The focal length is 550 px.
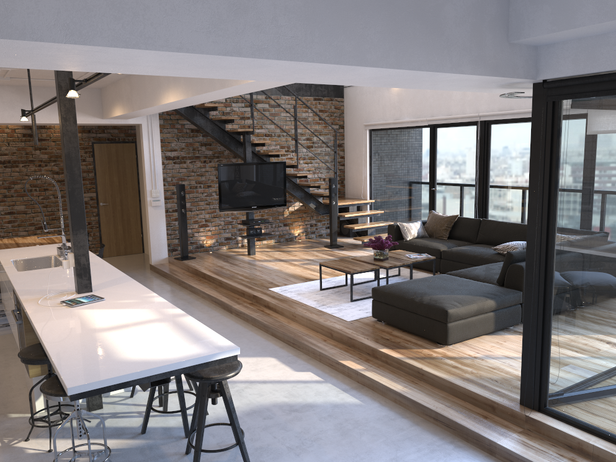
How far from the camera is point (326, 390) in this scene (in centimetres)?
435

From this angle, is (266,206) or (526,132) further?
(266,206)

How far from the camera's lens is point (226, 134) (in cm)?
893

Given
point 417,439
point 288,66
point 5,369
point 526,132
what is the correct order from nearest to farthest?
point 288,66
point 417,439
point 5,369
point 526,132

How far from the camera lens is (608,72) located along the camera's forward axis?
113 inches

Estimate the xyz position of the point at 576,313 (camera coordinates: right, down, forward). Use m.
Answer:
(1.59, 0.49, 3.25)

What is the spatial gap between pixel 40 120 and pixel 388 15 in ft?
22.3

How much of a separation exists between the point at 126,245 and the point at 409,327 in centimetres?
703

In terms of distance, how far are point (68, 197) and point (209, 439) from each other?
1932mm

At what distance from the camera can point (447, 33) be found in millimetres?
2731

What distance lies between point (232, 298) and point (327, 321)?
175 centimetres

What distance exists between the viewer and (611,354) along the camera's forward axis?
3094 millimetres

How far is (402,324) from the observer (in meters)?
5.06

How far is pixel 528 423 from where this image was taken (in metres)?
3.45

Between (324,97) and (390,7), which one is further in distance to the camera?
(324,97)

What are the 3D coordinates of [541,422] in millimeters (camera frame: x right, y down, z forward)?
(1443, 1178, 3369)

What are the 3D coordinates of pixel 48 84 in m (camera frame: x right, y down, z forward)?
(-3.57, -2.02, 7.62)

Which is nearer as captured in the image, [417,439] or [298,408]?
[417,439]

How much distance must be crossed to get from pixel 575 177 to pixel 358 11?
65.1 inches

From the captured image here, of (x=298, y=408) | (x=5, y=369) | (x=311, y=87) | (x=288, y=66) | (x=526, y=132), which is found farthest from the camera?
(x=311, y=87)

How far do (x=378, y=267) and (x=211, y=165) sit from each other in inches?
166

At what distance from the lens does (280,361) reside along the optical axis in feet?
16.4

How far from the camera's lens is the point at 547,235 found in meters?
3.34
